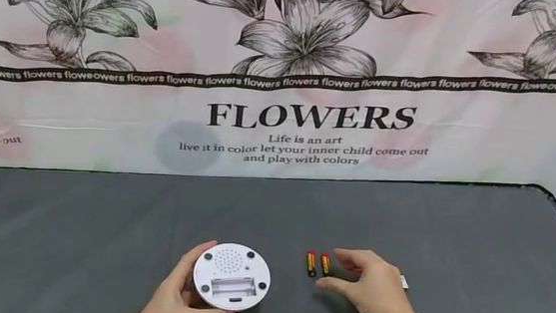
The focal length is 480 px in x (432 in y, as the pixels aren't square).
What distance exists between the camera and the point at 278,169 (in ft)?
2.618

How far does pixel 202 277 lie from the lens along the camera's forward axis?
539 millimetres

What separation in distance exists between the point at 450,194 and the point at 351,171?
16.7 cm

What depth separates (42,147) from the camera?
731 millimetres

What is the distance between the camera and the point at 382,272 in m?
0.559

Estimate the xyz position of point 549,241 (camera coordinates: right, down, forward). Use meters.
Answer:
(0.390, 0.140, 0.762)

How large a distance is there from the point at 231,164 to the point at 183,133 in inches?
3.91

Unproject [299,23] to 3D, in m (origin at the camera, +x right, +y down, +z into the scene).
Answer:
(0.024, -0.185, 0.642)

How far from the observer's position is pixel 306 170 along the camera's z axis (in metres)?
0.808

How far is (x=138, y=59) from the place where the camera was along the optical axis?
2.136 ft

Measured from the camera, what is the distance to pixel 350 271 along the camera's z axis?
2.111ft

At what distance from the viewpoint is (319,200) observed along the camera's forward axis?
0.786 metres

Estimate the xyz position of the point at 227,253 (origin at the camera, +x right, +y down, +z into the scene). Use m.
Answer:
(-0.059, 0.128, 0.563)

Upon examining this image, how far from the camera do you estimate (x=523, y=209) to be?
82.2 centimetres
